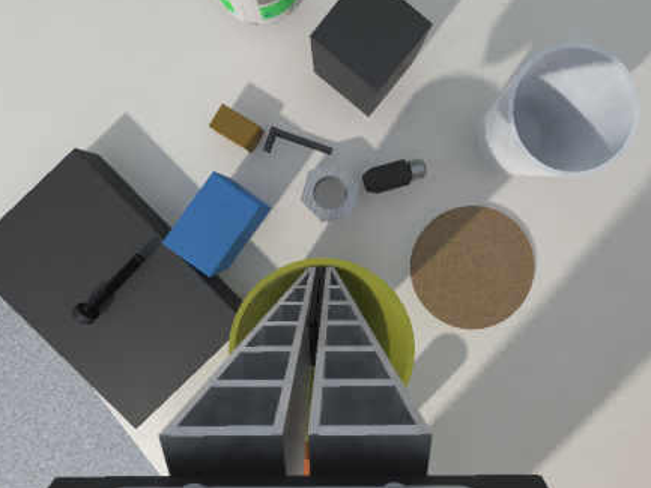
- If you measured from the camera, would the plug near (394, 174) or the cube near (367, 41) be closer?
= cube
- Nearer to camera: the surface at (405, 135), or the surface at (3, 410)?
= surface at (405, 135)
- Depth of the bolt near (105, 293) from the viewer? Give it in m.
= 0.245
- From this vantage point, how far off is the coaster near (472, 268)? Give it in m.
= 0.274
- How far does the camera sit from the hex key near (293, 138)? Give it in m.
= 0.269
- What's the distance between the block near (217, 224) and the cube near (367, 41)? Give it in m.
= 0.149
